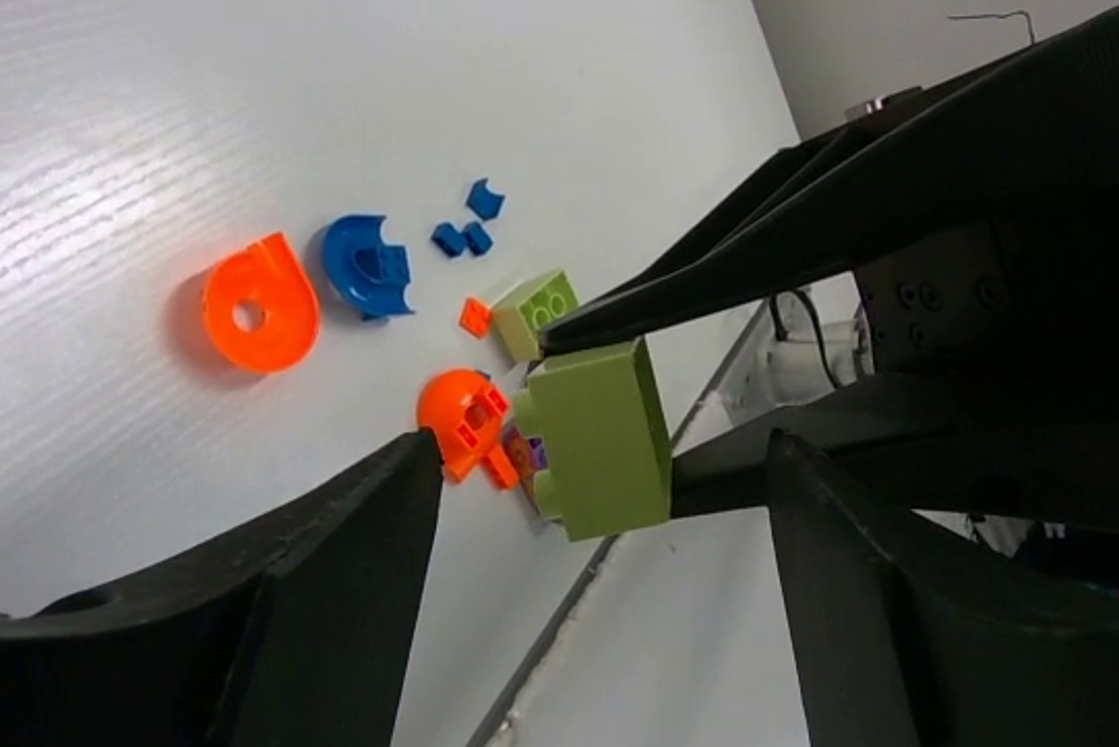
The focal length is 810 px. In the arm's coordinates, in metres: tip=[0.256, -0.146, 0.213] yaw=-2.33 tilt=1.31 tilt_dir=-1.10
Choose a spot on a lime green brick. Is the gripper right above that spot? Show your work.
Lime green brick: pixel (588, 402)
Spot straight below the gripper: (131, 512)
Offset right in the image ≈ -0.007 m (as if seen from straight overhead; perspective puts the point's pixel right of the landing spot)
Offset up in the image ≈ 0.007 m
Image right, in the arm's axes = (cos(yaw), sin(yaw)) = (cos(-2.33), sin(-2.33)) = (-0.688, -0.725)
Image up, in the arm's axes = (-sin(yaw), cos(yaw)) = (0.725, -0.688)
Move = offset right × image right + offset up × image up = -0.007 × (-0.688, -0.725) + 0.007 × (0.725, -0.688) = (0.010, 0.000) m
Goal = tip + move = (0.256, -0.146) + (0.010, 0.000) = (0.266, -0.146) m
Distance to move = √(0.010² + 0.000²) = 0.010 m
Lined up (within 0.02 m)? 0.010 < 0.02, so yes
